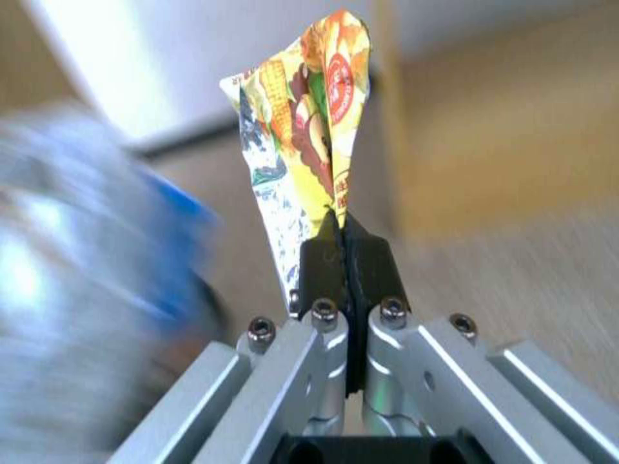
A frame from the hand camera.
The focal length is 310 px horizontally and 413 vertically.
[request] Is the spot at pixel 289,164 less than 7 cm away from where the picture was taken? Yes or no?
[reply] no
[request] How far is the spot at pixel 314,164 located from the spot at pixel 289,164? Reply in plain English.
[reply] The 3D distance between the spot at pixel 314,164 and the spot at pixel 289,164 comes to 1.2 cm.
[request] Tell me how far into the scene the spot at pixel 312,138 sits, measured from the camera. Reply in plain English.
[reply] From the lens, the spot at pixel 312,138 is about 15.4 cm away.
